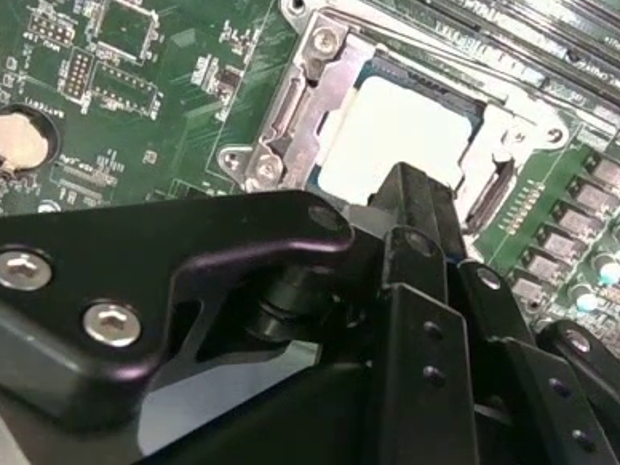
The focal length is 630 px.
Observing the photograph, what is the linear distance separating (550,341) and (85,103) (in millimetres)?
171

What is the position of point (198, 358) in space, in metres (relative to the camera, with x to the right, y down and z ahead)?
(-0.017, 0.020, 0.102)

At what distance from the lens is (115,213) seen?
0.292 feet

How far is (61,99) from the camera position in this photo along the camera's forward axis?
219 mm

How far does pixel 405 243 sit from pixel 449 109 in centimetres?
9.6

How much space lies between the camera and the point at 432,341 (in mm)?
89

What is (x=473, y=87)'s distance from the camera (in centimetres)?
20.2

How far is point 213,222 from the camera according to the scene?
9.7 centimetres

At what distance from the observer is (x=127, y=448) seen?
7.1 cm

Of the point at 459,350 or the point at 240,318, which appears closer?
the point at 459,350

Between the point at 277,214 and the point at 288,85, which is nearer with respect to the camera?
the point at 277,214

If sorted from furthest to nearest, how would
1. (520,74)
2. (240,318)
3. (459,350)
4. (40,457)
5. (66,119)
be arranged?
(66,119)
(520,74)
(240,318)
(459,350)
(40,457)

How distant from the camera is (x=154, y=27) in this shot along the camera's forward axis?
0.205 m

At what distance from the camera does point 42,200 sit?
0.237 metres

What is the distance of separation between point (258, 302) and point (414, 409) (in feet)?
0.137

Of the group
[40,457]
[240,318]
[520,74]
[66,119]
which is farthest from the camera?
[66,119]

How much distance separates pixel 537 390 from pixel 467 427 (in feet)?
0.062

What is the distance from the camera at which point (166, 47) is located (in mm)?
207

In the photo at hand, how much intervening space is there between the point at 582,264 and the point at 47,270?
206 mm

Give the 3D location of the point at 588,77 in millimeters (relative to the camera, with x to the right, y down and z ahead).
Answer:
(91, -51, 198)

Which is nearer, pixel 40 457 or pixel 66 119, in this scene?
pixel 40 457

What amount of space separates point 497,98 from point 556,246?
5.9 centimetres

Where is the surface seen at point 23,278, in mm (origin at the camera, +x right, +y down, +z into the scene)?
(-31, 5, 72)
